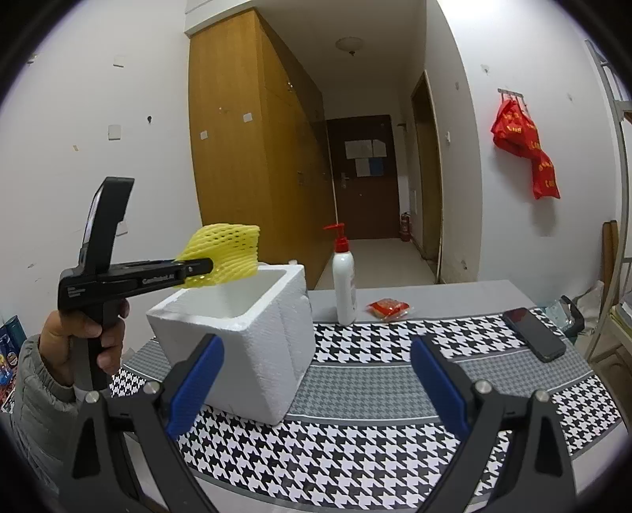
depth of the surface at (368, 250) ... 322.6 centimeters
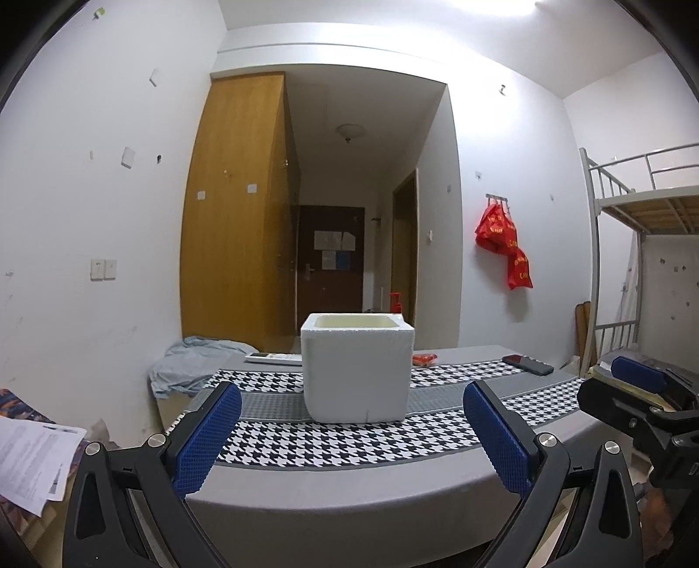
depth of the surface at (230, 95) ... 135.3 centimeters
